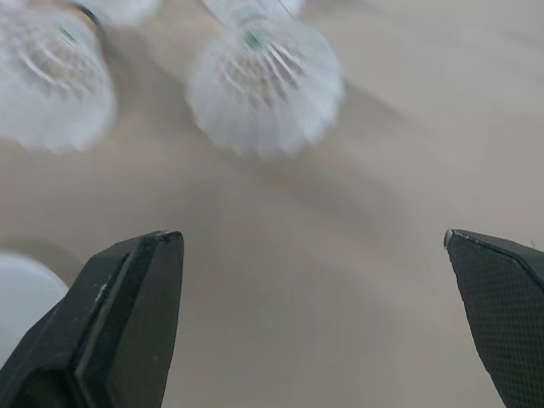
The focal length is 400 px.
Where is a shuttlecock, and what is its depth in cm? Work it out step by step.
Pixel: (266, 87)
Edges: (212, 140), (320, 34)
Apparent span = sqrt((320 - 212)^2 + (140 - 34)^2) = 151 px
Real span: about 7.0 cm
Depth = focal length * real span / apparent span = 400 * 7.0 / 151 = 18.5 cm
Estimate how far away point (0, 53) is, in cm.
19.7
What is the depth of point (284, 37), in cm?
18.5
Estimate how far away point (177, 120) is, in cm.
18.7
